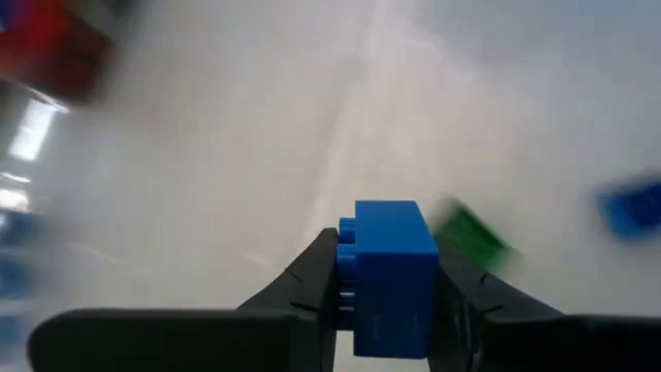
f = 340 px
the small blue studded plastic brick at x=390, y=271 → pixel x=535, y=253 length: 191 millimetres
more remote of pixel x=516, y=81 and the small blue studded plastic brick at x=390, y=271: pixel x=516, y=81
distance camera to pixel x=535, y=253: 222 millimetres
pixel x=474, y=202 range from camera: 238 millimetres
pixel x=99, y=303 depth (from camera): 294 millimetres
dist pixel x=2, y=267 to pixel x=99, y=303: 91 millimetres
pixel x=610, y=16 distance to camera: 242 millimetres
